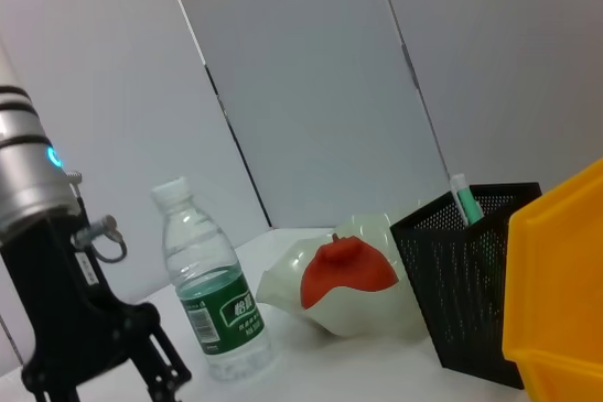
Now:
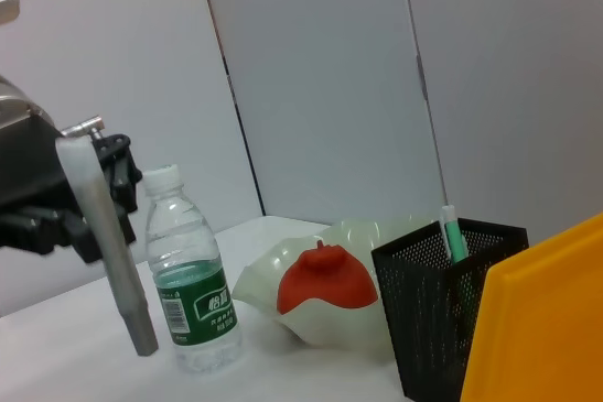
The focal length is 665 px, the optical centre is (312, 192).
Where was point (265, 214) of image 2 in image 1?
[272, 227]
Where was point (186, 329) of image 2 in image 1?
[216, 338]
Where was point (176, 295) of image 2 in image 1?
[202, 305]
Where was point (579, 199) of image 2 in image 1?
[581, 157]
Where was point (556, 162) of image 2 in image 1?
[553, 124]
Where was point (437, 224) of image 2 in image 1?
[449, 194]
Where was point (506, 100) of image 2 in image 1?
[496, 72]
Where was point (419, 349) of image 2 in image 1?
[450, 316]
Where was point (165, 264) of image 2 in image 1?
[187, 276]
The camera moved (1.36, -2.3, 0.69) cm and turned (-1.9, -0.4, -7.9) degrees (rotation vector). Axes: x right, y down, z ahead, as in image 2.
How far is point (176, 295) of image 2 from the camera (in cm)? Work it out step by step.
In image 1: (202, 305)
Lens distortion: small
Without the rotation = (202, 305) rotated by (1.9, 0.4, 7.9) degrees = (194, 267)
Disparity in y = 267 − 295 = -28 px
Pixels from centre = 267 − 192 = 75 px
Depth = (focal length × move down − pixels from centre × move ahead) / disparity = (665 × (-2.3) − 75 × 0.69) / (-28) = (-1529.5 − 51.75) / (-28) = -1581.25 / (-28) = 56.5 cm
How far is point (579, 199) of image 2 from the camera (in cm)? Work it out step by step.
In image 1: (581, 157)
Lens distortion: small
Without the rotation = (581, 157) rotated by (1.9, 0.4, 7.9) degrees = (591, 173)
Disparity in y = 173 − 199 = -26 px
Pixels from centre = 173 − 192 = -19 px
Depth = (focal length × move down − pixels from centre × move ahead) / disparity = (665 × (-2.3) − (-19) × 0.69) / (-26) = (-1529.5 − (-13.11)) / (-26) = -1516.39 / (-26) = 58.3 cm
